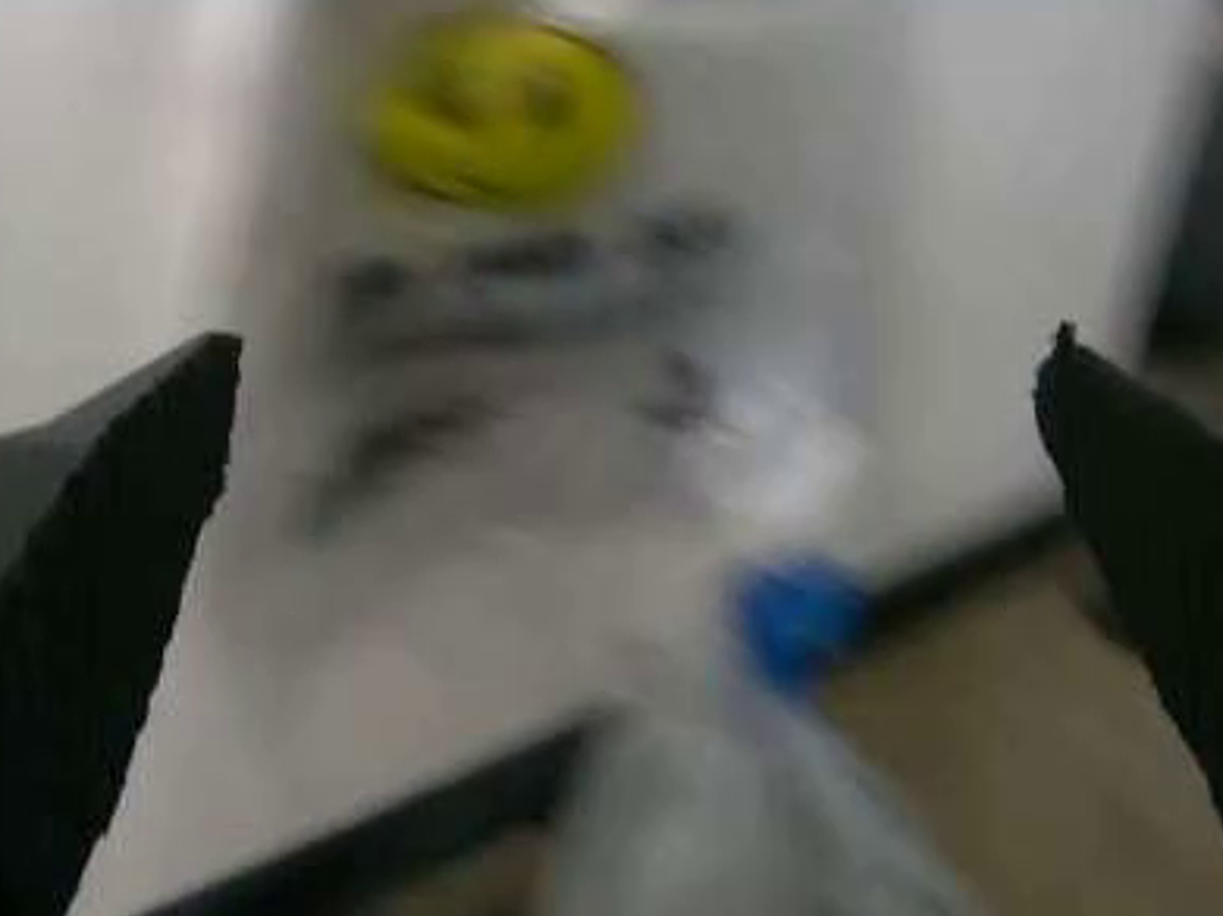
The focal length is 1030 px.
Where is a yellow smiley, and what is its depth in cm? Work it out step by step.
Pixel: (509, 114)
Opposite edges: (385, 75), (623, 154)
Span in pixels = √((623 − 385)² + (154 − 75)²) = 251 px
Physical span ≈ 10.3 cm
Depth = focal length × physical span / span in pixels = 1030 × 10.3 / 251 = 42.3 cm
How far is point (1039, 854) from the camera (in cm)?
63.2
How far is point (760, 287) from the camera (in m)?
0.48
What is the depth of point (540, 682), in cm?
61.8
